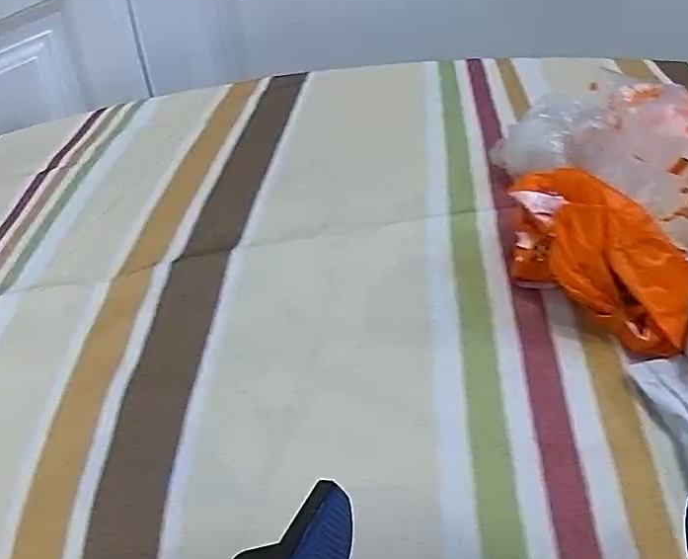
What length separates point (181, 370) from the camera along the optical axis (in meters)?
0.223

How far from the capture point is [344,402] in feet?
0.647

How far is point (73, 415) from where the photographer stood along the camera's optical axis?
0.711 feet

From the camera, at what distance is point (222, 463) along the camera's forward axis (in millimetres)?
187

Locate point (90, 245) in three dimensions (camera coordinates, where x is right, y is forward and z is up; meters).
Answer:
(-0.139, 0.309, 0.020)

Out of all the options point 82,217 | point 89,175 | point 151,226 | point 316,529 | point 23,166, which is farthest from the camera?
point 23,166

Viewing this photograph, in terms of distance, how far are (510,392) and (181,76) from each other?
482 millimetres

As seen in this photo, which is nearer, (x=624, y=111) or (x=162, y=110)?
(x=624, y=111)

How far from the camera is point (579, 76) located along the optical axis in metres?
0.379

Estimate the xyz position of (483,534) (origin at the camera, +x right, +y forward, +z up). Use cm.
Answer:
(3.5, 15.1, -6.9)

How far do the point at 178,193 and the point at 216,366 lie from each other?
0.474ft

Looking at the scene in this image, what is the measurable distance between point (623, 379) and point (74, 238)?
0.287 meters

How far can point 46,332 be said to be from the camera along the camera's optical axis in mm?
259

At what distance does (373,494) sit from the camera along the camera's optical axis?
16.8cm

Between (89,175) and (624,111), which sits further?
(89,175)

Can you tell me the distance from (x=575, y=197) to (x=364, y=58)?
1.332 ft

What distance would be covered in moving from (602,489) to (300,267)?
0.152m

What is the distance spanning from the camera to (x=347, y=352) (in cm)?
21.4

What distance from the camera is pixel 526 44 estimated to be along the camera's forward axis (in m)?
0.538

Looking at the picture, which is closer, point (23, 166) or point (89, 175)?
point (89, 175)

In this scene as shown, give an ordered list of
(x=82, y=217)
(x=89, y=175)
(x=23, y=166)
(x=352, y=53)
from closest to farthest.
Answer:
(x=82, y=217)
(x=89, y=175)
(x=23, y=166)
(x=352, y=53)

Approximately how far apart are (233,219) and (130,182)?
0.104 m

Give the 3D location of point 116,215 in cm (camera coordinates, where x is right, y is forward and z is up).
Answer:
(-13.0, 32.7, 3.7)
